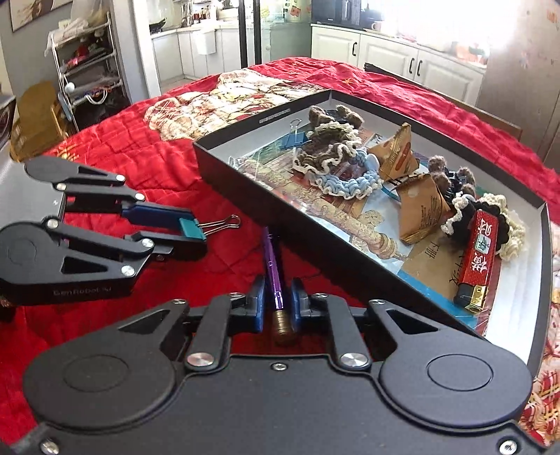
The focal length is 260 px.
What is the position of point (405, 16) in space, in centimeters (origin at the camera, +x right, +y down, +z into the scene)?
(99.2, -159.0, 137.9)

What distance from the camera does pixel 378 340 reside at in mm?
71

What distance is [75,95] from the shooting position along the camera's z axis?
1004mm

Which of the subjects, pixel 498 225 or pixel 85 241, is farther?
pixel 498 225

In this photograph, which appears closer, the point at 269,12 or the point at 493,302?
the point at 493,302

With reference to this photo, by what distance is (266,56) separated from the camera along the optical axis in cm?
178.0

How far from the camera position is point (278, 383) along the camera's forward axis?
4.9cm

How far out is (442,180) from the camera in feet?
0.634

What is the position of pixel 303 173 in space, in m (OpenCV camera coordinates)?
(0.024, -0.044, 0.241)

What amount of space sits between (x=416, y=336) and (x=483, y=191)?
255mm

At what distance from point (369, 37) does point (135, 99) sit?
1.562 m

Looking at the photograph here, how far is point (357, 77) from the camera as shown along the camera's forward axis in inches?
18.81

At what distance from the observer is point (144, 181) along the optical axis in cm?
25.2

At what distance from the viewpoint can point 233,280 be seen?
172mm

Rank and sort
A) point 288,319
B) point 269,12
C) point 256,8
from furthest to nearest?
1. point 269,12
2. point 256,8
3. point 288,319

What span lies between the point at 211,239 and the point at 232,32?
8.602 ft

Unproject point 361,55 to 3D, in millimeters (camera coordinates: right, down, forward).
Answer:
(593, -1172, 1527)

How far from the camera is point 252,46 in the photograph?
161.0 cm

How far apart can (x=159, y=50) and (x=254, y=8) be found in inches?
82.43

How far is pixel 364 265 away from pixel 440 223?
0.351 feet

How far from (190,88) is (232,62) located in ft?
7.448

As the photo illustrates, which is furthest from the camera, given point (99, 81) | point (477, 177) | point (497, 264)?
point (99, 81)

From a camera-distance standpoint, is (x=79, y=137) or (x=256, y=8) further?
(x=256, y=8)
